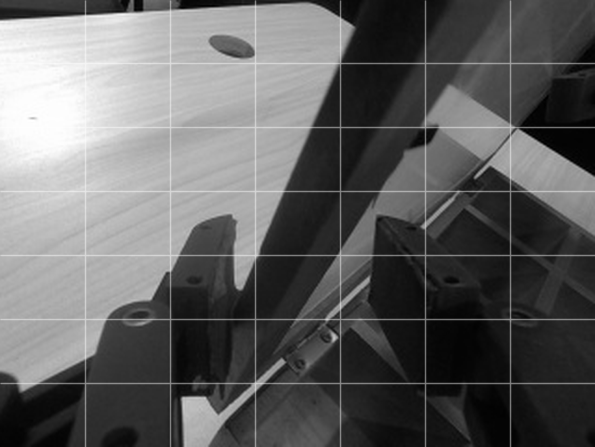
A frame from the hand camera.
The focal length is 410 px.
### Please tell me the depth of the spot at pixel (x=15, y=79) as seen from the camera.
27.2 centimeters

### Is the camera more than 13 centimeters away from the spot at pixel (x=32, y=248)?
yep

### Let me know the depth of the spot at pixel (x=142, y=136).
27.4 centimeters

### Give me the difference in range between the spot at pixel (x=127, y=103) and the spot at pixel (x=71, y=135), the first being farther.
4.2 centimeters

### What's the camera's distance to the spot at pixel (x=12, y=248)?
18.7 centimeters

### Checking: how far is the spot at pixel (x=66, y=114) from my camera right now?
26.4 centimeters

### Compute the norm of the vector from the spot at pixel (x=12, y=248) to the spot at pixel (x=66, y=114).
11.8 centimeters

